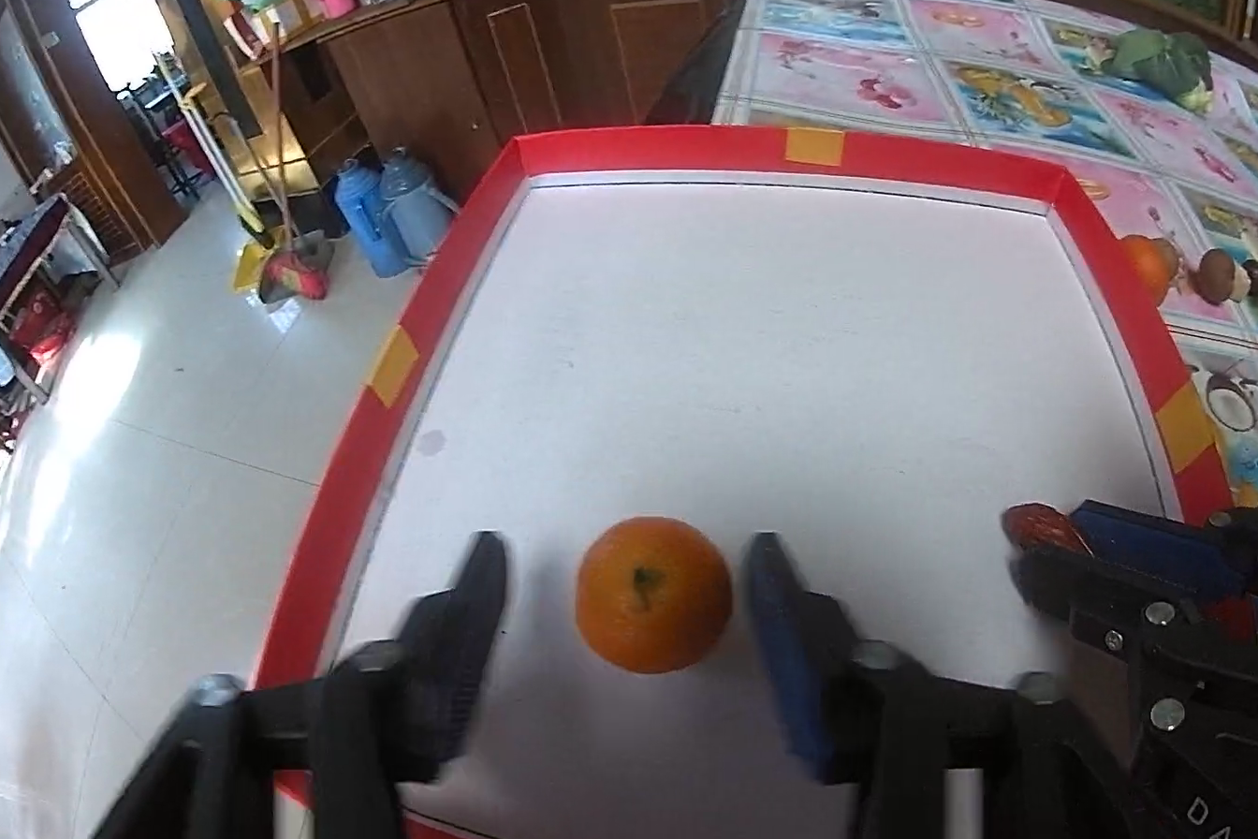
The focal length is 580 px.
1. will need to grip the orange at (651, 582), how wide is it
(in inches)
approximately 1.2in
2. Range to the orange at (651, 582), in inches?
approximately 4.2in
